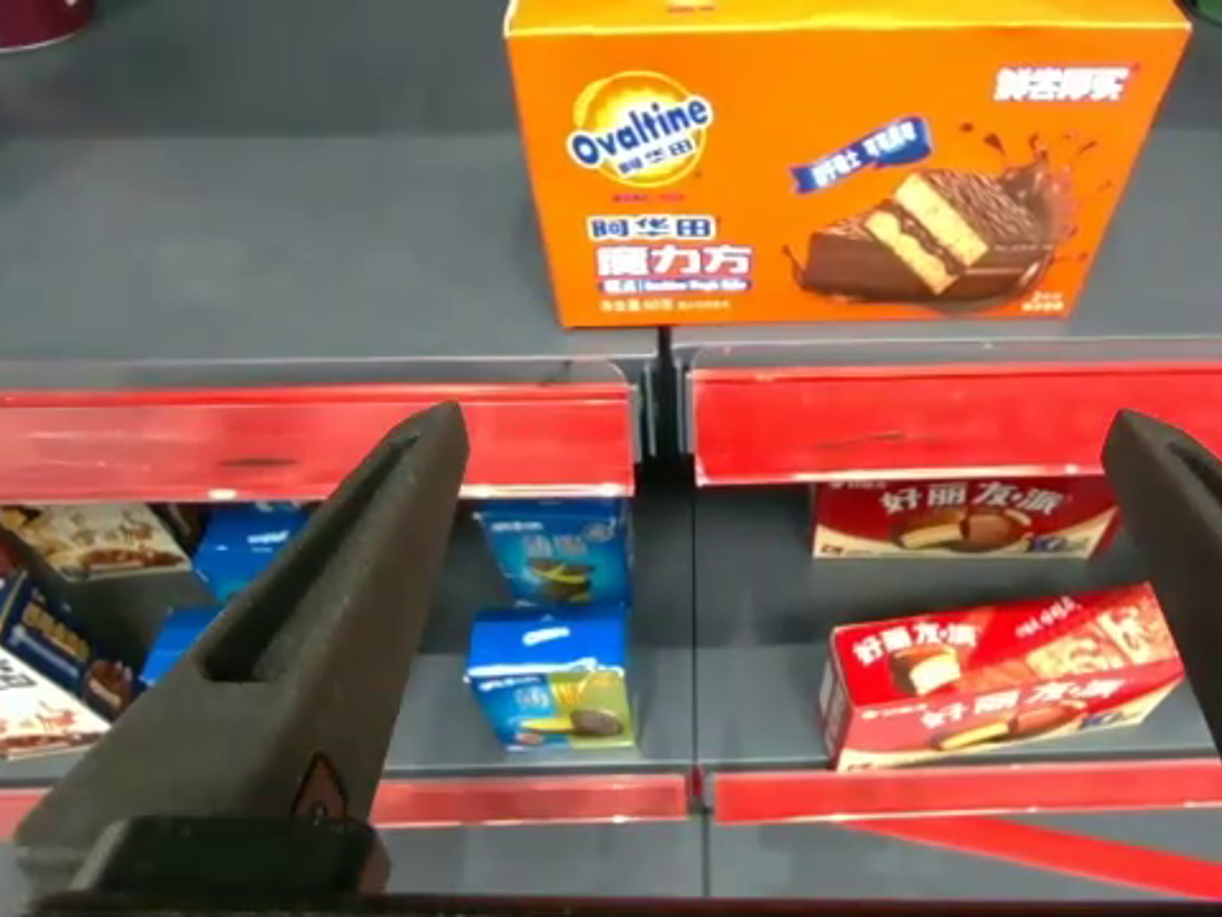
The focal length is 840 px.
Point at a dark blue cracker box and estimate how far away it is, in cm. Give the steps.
Position in the image: (558, 538)
Edge pixels: (492, 552), (630, 552)
Size in the image = 630 - 492 = 138 px
Real size ~ 10.1 cm
Distance = focal length * real size / size in the image = 840 * 10.1 / 138 = 61.5 cm
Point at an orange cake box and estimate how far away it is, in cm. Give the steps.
Position in the image: (818, 161)
Edge pixels: (528, 163), (1131, 163)
Size in the image = 1131 - 528 = 603 px
Real size ~ 17.9 cm
Distance = focal length * real size / size in the image = 840 * 17.9 / 603 = 24.9 cm
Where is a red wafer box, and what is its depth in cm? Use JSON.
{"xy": [971, 678], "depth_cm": 53.9}
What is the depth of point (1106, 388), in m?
0.289
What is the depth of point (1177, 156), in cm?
35.7
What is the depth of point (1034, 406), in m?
0.292
